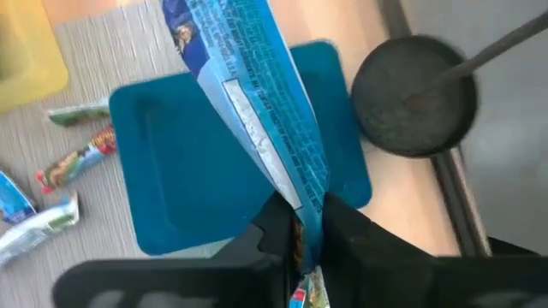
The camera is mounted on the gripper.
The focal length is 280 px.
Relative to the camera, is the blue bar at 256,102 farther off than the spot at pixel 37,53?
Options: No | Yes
No
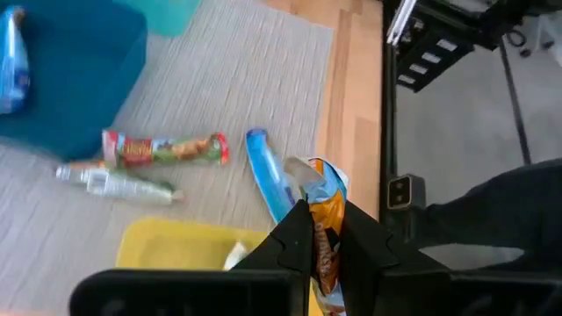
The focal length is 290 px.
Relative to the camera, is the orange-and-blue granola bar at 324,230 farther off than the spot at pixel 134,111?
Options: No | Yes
No
